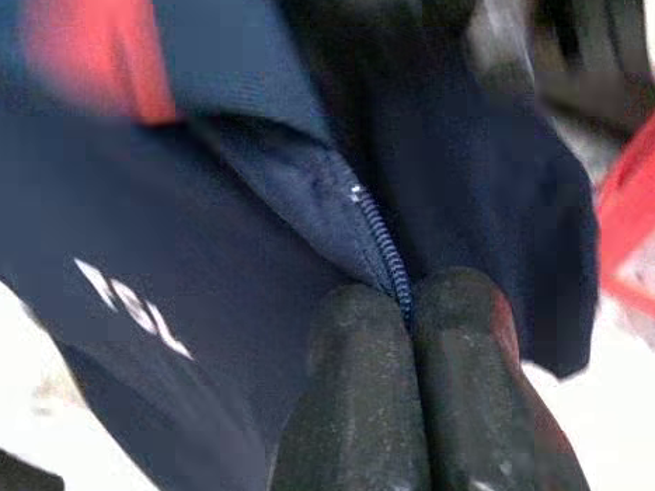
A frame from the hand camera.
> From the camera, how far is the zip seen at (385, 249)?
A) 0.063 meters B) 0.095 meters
B
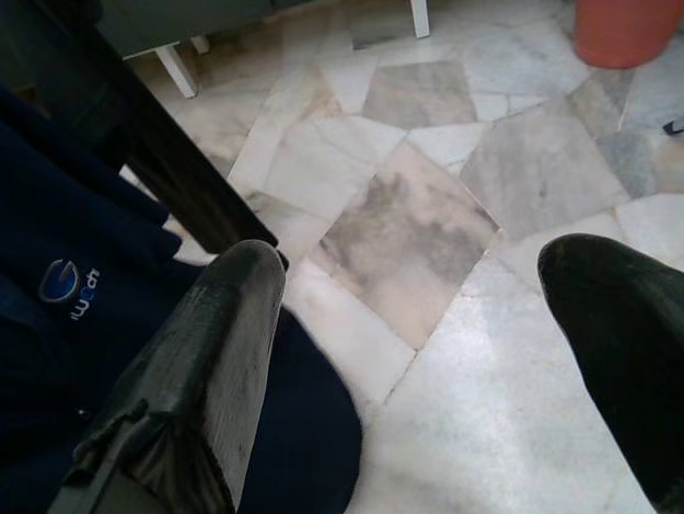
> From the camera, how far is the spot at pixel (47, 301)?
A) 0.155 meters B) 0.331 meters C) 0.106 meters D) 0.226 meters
B
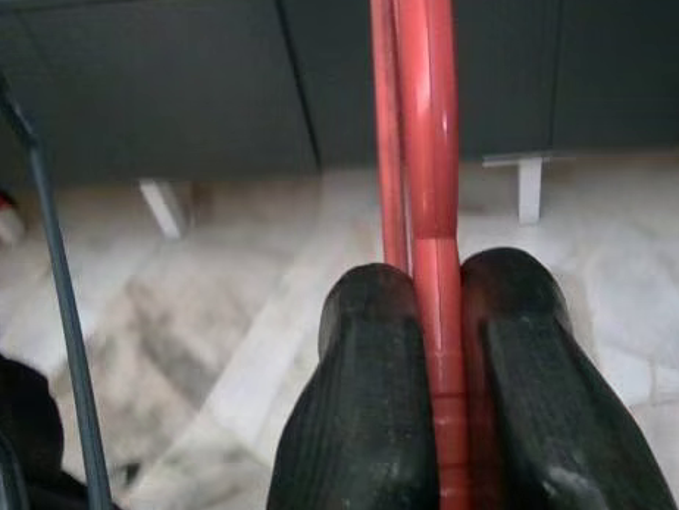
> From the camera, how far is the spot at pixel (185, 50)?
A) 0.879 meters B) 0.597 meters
A
